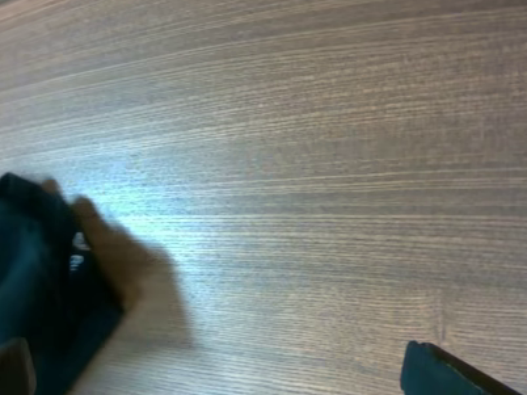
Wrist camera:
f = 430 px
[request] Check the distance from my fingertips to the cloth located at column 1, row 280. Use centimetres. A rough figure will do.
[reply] 29 cm
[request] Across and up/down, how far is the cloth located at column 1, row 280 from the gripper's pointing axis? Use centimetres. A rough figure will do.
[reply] left by 17 cm, then down by 12 cm
